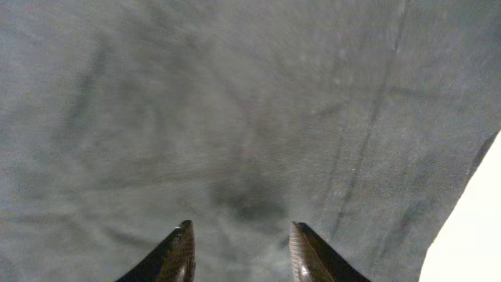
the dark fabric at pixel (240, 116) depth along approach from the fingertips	4.0 cm
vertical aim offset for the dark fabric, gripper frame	up 3.2 cm
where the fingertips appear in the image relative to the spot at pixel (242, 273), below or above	above
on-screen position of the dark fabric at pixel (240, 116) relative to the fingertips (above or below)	above
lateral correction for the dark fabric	left 0.3 cm
